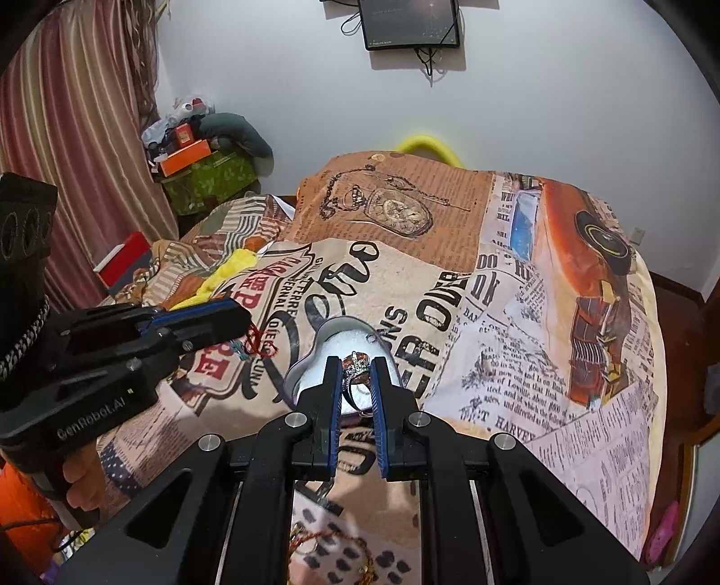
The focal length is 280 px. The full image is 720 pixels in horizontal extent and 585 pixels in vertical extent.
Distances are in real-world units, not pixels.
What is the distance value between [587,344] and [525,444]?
8.65 inches

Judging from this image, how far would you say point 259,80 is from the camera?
1.14m

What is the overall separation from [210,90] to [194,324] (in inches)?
76.54

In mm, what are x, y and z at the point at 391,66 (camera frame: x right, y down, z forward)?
(178, -1018, 902)

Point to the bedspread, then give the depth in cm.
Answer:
[495,342], 26.6 cm

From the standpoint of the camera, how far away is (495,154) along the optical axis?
1.01 meters

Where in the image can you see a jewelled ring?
[356,371]

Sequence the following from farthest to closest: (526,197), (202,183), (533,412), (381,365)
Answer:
1. (202,183)
2. (526,197)
3. (533,412)
4. (381,365)

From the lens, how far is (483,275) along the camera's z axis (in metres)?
0.33

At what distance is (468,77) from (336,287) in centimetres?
114.4

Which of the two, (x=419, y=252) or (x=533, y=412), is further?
(x=419, y=252)

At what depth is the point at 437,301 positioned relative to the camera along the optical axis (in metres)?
0.29

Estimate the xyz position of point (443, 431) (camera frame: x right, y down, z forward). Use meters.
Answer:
(0.027, 0.040, 0.072)

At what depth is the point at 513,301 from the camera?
31.5cm

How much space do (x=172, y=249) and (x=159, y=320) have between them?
92.0 cm

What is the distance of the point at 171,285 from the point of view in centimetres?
71.9

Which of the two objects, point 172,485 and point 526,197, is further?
point 526,197

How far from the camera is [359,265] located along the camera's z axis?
1.210 ft

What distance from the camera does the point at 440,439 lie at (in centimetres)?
6.9
